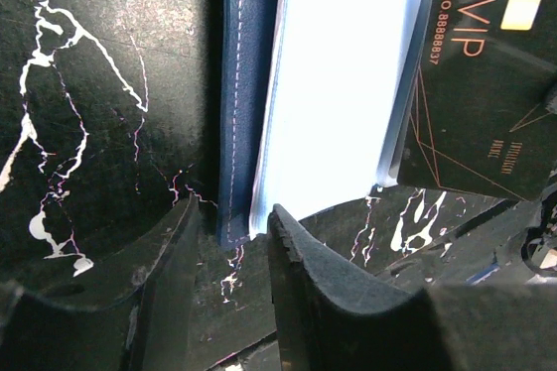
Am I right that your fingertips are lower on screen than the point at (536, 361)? no
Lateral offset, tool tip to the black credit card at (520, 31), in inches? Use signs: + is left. -3.7
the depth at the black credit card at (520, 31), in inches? 5.3
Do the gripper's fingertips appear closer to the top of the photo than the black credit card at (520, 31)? no
